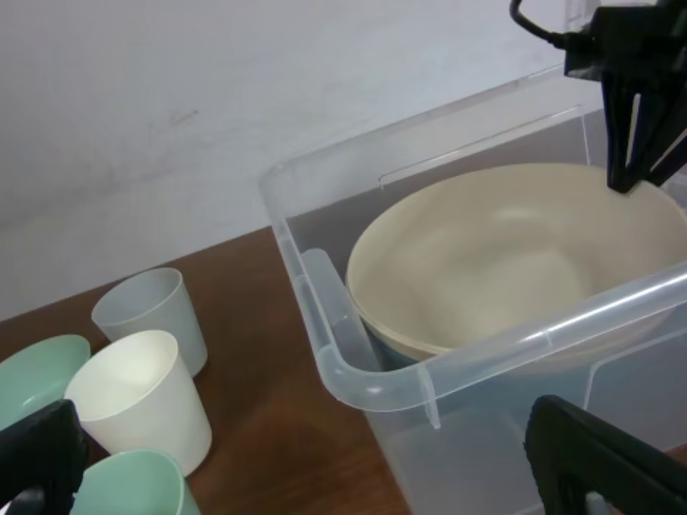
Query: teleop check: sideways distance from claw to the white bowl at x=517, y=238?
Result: right by 16.5 cm
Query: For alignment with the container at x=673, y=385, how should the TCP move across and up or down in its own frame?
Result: right by 16.0 cm / down by 6.7 cm
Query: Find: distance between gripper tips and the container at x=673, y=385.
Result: 19.4 cm
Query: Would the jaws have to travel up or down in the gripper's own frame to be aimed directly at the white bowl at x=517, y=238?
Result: down
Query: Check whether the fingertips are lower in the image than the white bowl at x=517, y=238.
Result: yes
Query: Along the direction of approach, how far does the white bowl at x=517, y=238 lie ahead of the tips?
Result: 26.9 cm
